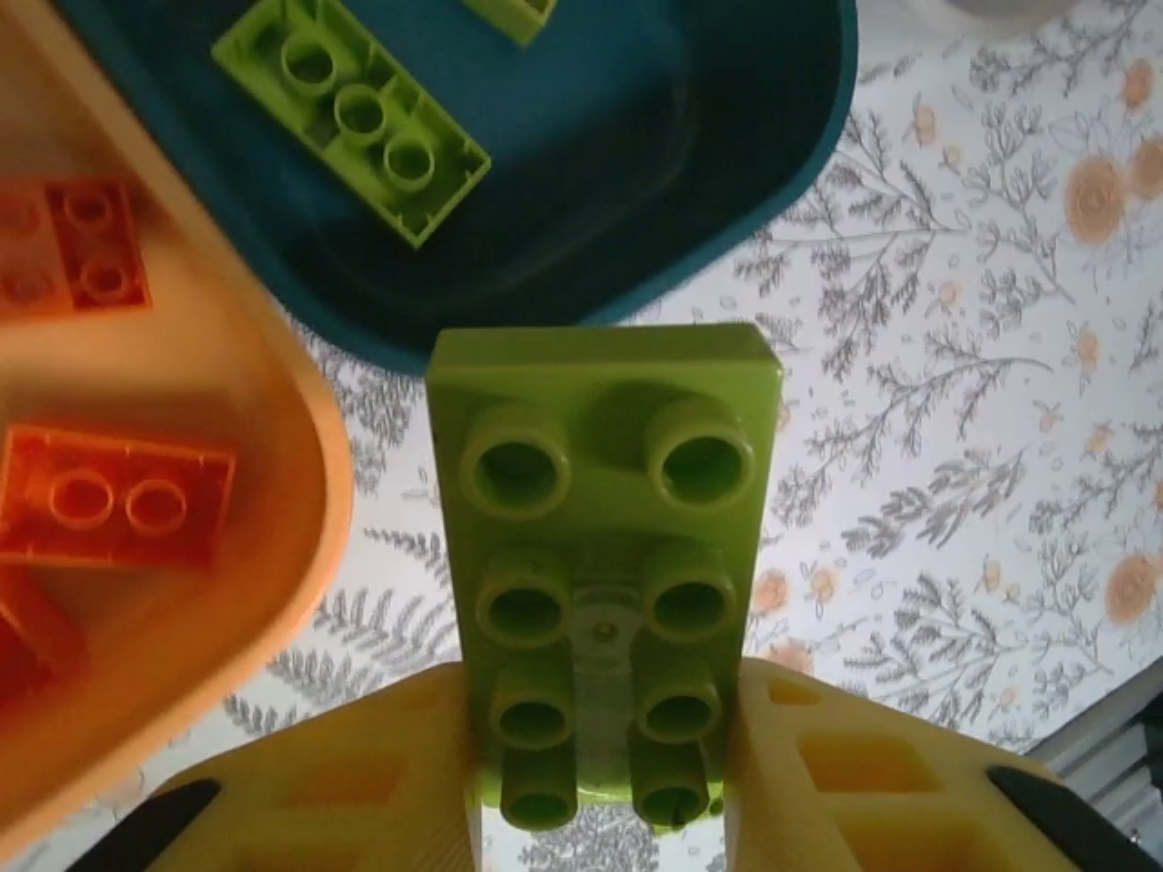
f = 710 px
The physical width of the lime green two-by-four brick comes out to 3 centimeters.
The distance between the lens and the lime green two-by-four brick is 7 centimeters.
